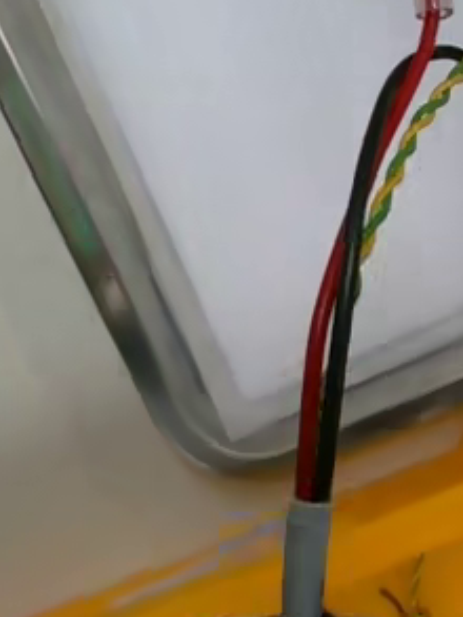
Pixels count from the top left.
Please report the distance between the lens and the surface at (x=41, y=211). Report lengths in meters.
Close to 0.313 meters.
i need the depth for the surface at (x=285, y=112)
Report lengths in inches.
Approximately 11.4 inches.
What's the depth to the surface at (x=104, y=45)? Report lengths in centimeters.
Looks like 29.1 centimeters.
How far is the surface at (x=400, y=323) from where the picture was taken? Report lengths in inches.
11.8 inches or so.
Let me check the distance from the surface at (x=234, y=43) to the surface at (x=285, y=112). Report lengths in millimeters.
That's roughly 30 millimeters.
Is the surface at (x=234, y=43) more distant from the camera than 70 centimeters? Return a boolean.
false
